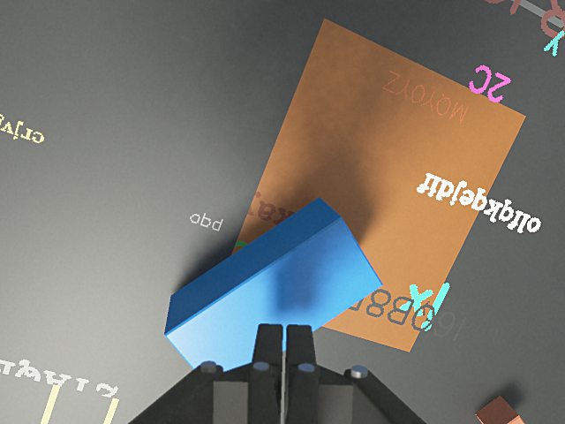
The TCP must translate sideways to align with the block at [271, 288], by 0.5 cm to the left.
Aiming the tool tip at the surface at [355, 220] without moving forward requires 3.4 cm to the right and 4.2 cm up.
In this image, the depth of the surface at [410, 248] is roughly 22.8 cm.
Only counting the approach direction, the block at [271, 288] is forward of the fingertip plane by 1.7 cm.
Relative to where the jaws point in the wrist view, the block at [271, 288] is 2.0 cm up.
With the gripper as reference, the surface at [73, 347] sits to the left.
